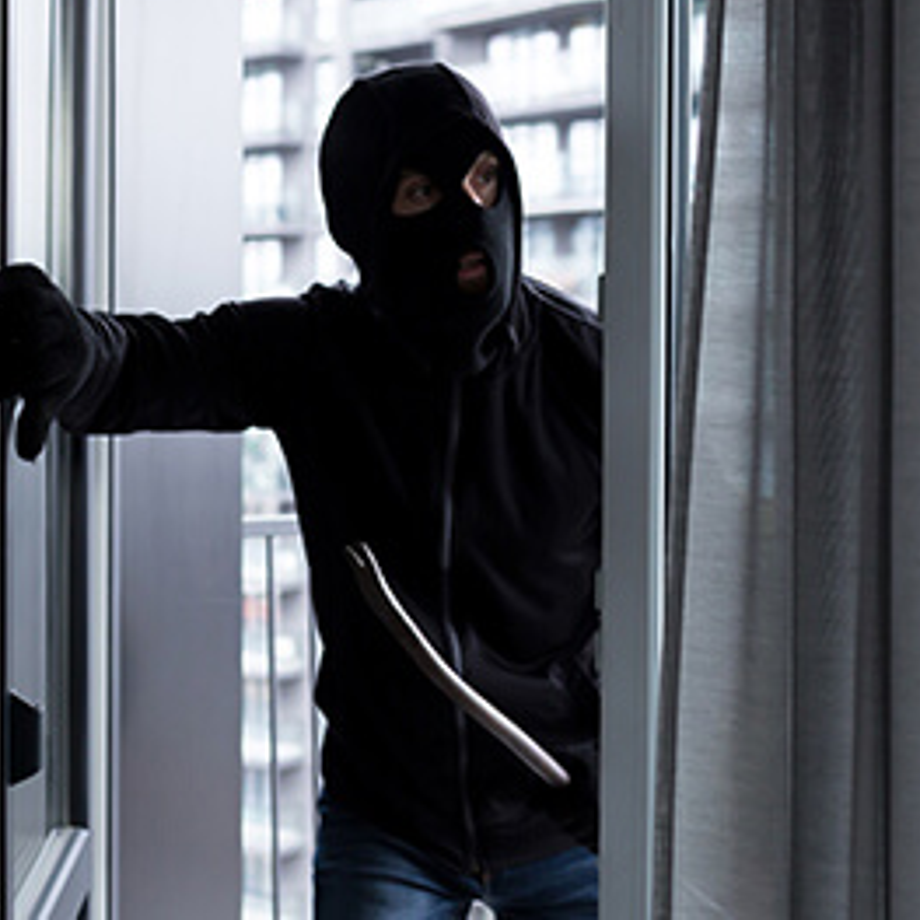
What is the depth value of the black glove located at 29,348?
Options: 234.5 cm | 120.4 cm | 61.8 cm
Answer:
234.5 cm
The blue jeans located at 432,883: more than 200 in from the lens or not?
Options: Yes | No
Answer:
No
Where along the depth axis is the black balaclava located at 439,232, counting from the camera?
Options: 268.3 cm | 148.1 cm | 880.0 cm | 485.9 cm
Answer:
268.3 cm
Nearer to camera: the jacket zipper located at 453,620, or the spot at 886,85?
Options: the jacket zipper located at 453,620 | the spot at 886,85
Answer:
the spot at 886,85
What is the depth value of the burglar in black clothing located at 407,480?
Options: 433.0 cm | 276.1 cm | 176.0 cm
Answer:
276.1 cm
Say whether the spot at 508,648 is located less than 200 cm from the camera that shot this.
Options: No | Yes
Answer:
No
